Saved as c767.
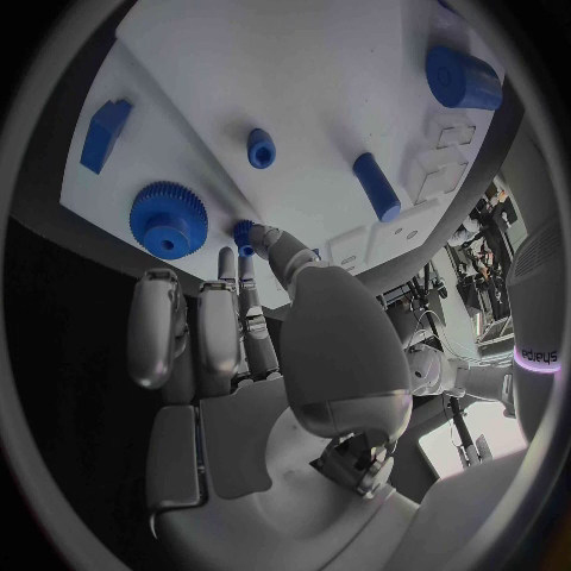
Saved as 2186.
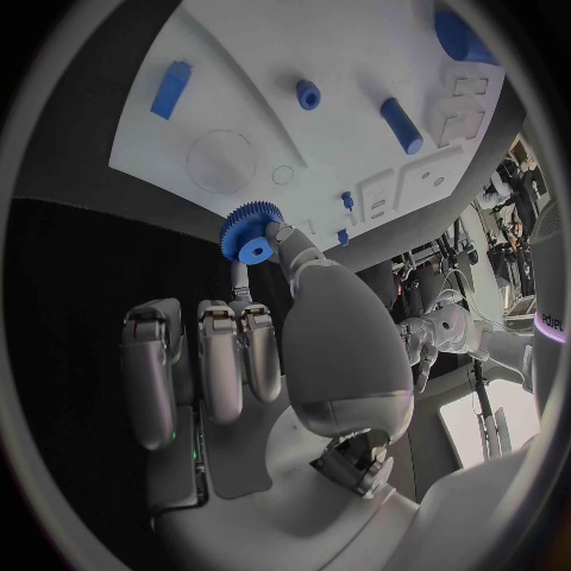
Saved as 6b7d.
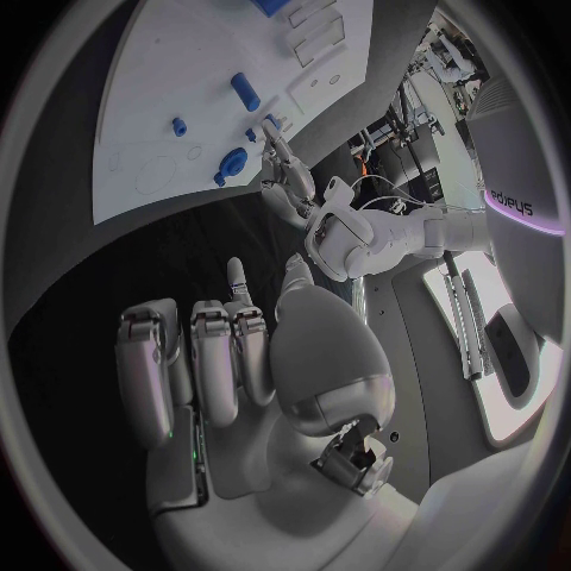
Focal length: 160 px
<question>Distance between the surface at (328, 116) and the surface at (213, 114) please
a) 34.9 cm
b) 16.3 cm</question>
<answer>a)</answer>
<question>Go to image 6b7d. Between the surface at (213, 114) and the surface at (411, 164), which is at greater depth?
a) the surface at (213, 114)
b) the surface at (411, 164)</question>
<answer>b)</answer>
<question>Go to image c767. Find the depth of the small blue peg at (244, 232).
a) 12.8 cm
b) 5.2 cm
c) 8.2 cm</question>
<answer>a)</answer>
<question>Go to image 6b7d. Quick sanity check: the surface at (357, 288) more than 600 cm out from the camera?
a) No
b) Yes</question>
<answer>a)</answer>
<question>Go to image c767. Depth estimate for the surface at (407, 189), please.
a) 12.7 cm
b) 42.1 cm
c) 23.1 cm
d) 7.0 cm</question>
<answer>a)</answer>
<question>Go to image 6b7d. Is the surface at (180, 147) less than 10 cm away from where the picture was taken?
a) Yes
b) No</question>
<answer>b)</answer>
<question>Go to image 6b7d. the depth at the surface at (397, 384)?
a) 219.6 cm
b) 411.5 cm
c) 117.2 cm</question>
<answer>c)</answer>
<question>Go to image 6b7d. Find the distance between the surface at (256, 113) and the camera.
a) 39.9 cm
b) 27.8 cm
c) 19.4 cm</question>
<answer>c)</answer>
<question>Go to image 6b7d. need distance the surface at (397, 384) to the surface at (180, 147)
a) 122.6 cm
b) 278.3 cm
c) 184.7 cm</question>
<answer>c)</answer>
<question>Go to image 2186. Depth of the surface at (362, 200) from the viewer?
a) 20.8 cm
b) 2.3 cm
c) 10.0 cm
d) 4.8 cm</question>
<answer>a)</answer>
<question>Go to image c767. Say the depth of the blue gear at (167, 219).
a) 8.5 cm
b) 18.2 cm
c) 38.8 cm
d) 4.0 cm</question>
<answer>a)</answer>
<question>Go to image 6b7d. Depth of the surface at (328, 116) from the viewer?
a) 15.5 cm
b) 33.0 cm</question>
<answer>b)</answer>
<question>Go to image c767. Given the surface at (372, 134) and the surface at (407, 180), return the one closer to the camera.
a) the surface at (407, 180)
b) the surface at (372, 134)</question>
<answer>b)</answer>
